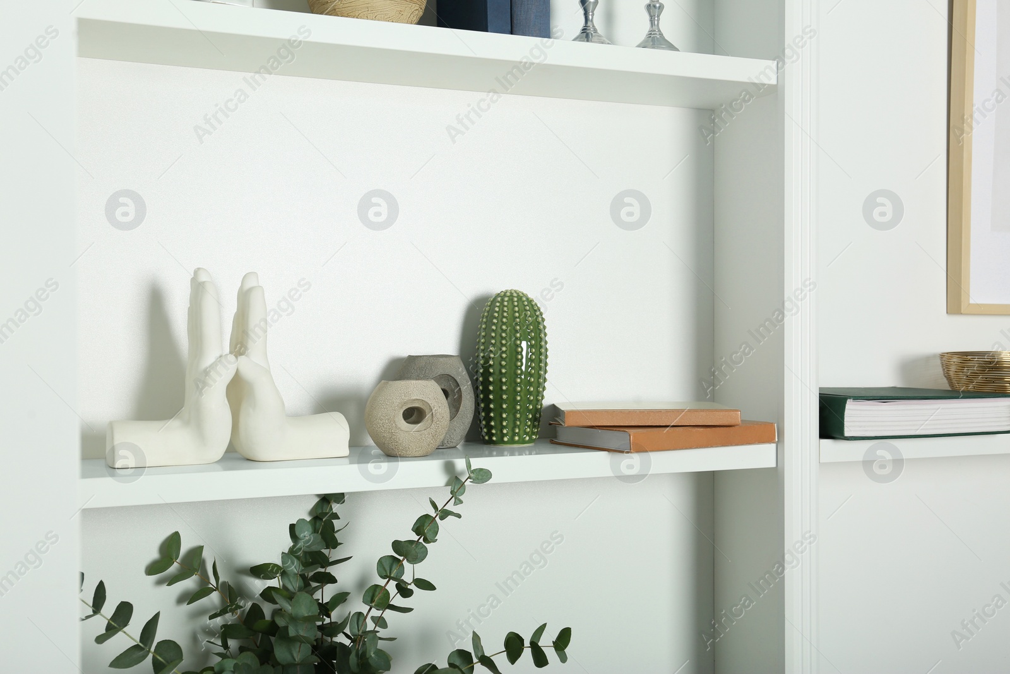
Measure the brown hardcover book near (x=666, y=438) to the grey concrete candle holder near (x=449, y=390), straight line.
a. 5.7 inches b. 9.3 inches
b
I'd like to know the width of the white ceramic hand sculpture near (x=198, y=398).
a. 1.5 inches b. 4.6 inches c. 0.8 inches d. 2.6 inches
b
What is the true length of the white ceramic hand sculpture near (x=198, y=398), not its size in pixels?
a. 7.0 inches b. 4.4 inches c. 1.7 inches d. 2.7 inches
a
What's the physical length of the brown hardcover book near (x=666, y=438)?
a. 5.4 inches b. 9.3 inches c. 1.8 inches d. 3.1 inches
b
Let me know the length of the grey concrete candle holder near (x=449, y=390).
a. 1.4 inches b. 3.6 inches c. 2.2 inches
b
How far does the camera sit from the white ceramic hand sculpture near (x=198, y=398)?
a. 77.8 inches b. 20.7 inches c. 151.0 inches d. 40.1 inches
d
